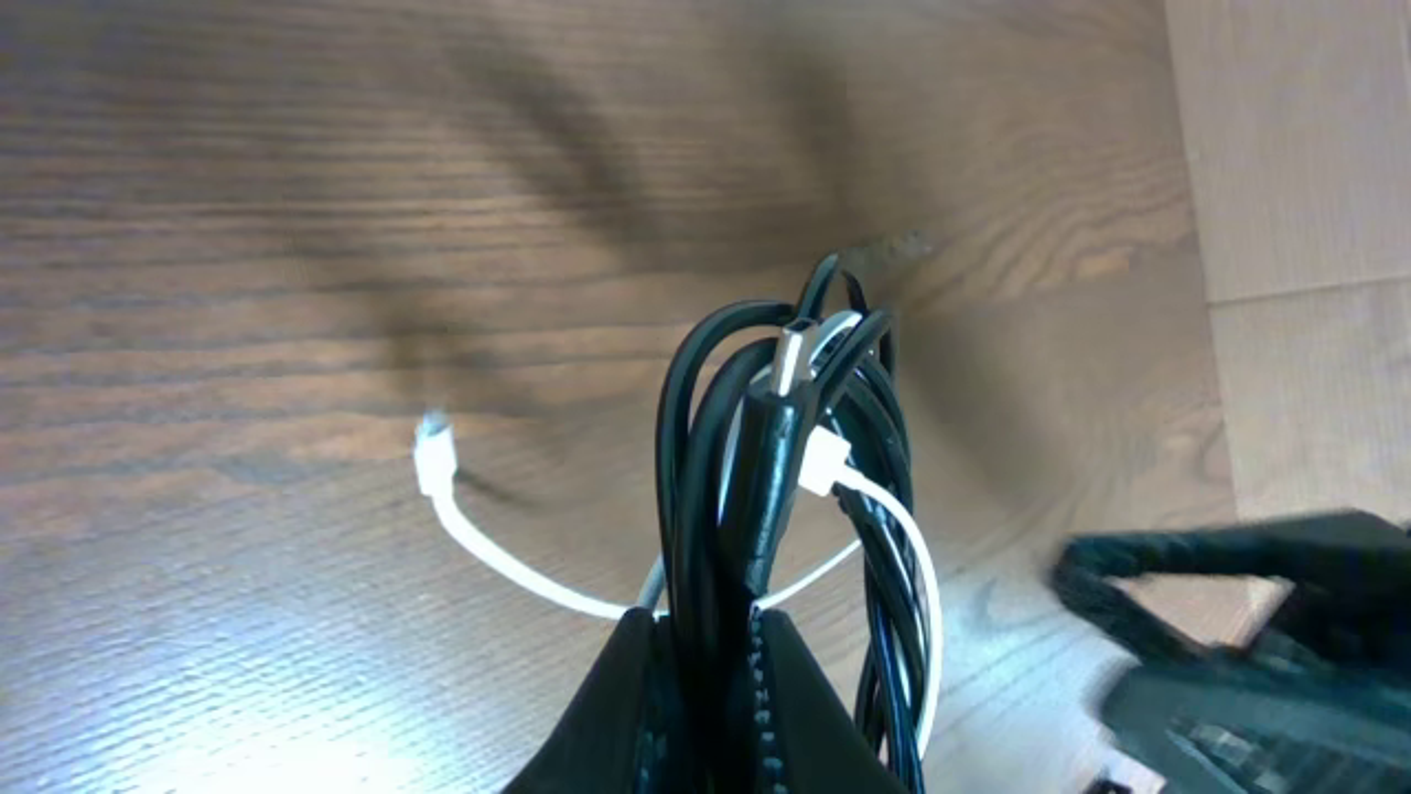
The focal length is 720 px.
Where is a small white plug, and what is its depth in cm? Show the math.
Position in the image: (433, 451)
Edge pixels: (428, 414), (440, 490)
Apparent span = sqrt((440 - 428)**2 + (490 - 414)**2) = 77 px
True span ~ 2.9 cm
Depth = focal length * true span / apparent span = 720 * 2.9 / 77 = 27.1 cm
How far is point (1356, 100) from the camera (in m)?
0.619
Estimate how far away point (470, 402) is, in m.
0.275
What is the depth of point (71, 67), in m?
0.208
